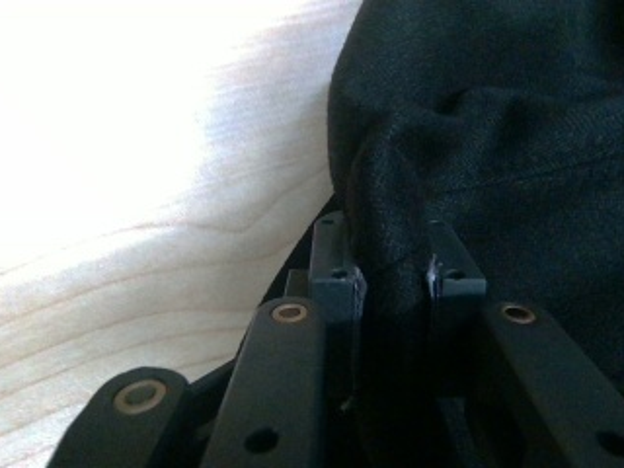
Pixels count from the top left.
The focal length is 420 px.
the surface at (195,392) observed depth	65 mm
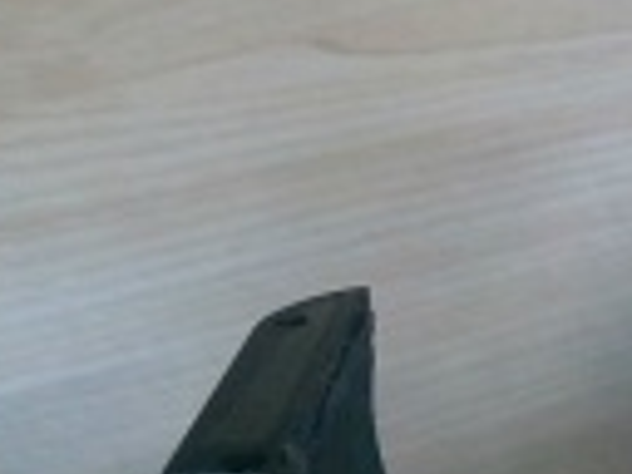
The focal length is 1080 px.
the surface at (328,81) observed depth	206 mm
